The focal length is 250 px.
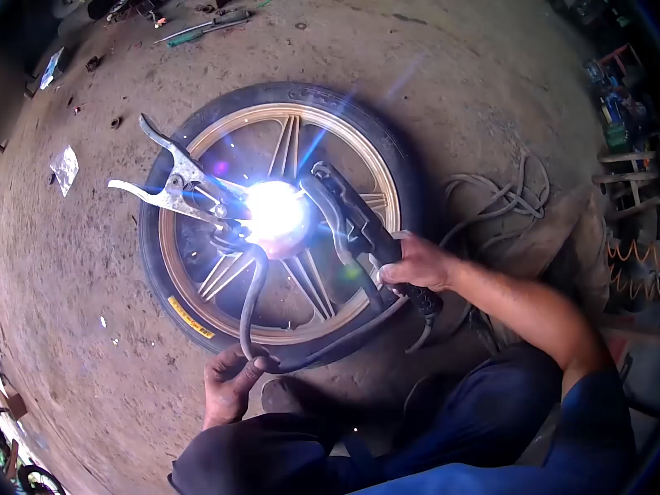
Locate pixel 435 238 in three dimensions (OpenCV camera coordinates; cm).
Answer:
(24.1, -2.0, 54.2)

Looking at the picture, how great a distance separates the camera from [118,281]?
46.1cm

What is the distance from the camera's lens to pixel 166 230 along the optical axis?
1.416 ft

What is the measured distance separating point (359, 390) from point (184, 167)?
0.562 metres

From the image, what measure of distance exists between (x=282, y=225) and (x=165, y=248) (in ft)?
0.796

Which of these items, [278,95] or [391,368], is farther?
[391,368]

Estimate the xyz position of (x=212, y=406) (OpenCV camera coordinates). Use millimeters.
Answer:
(-157, 220, 270)

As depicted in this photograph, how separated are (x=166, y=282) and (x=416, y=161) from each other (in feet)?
1.951

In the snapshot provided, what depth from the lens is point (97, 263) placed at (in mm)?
455

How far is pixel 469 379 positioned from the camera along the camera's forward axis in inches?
12.07

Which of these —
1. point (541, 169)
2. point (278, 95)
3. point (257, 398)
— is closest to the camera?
point (278, 95)

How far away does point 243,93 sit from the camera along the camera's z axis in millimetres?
434

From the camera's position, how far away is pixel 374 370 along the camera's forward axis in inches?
21.26

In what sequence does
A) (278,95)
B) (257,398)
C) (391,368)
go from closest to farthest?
(278,95) → (257,398) → (391,368)

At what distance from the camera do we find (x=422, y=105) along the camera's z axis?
0.558 meters

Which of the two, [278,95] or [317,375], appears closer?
[278,95]

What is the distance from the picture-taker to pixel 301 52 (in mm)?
520

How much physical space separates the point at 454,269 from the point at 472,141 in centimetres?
47.9

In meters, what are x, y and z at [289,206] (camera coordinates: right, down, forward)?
(-0.075, -0.077, 0.468)

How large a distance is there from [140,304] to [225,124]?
0.458 m

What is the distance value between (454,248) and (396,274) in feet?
0.997

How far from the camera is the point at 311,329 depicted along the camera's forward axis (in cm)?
46.4

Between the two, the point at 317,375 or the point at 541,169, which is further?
the point at 541,169
